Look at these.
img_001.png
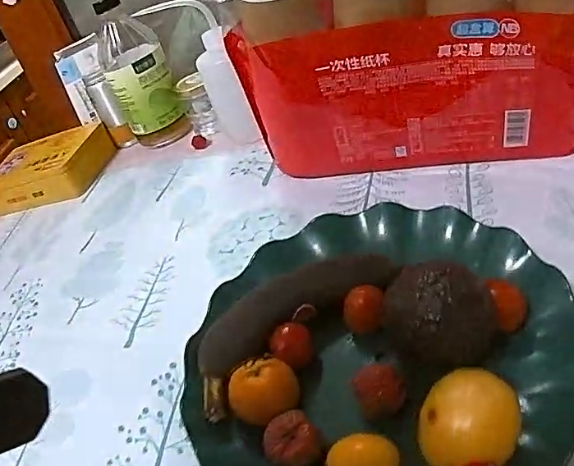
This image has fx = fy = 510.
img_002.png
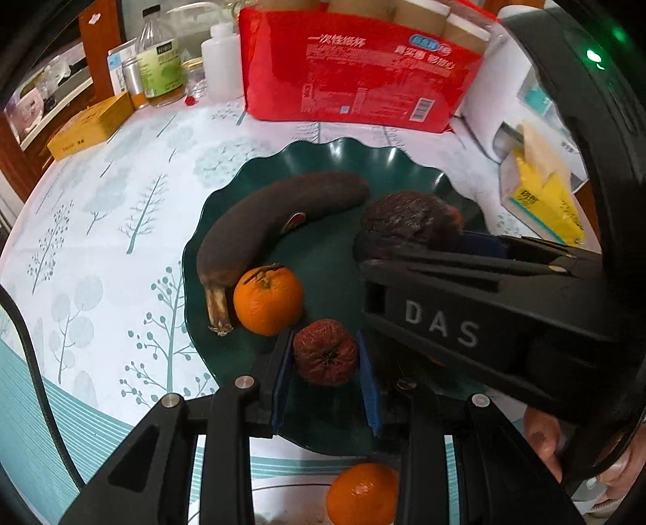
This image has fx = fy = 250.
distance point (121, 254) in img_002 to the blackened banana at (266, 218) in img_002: 14 centimeters
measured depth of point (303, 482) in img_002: 11 centimeters
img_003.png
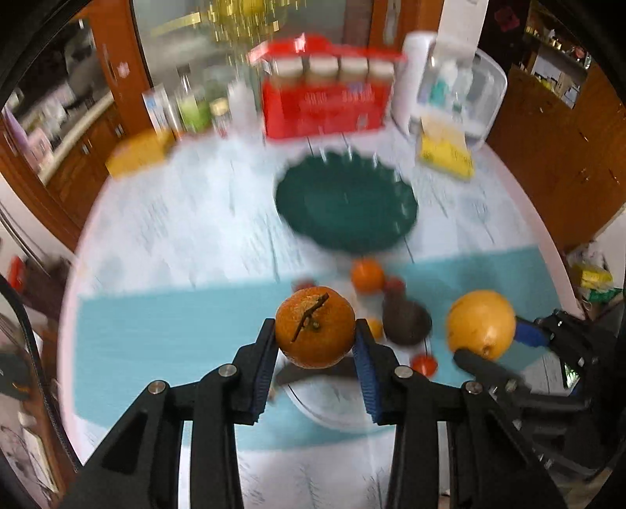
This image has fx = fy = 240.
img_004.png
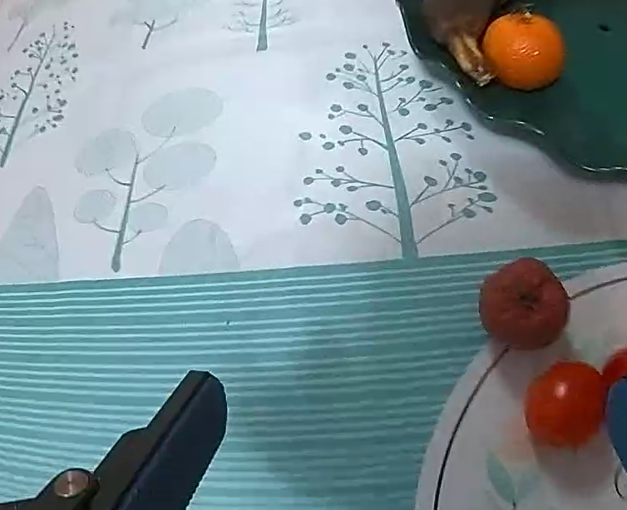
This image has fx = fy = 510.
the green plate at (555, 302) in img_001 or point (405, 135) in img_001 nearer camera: the green plate at (555, 302) in img_001
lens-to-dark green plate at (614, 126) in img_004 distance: 21 centimeters
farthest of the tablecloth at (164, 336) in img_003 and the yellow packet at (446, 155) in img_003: the yellow packet
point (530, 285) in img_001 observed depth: 28 centimeters
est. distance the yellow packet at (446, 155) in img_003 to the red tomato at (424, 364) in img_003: 41 centimeters
